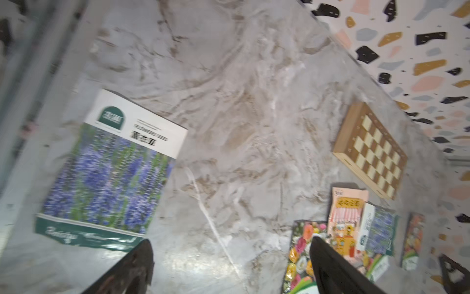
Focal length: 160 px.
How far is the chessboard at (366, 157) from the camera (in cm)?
39.5
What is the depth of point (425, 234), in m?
0.570
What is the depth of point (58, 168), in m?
0.188
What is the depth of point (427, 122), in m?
0.522
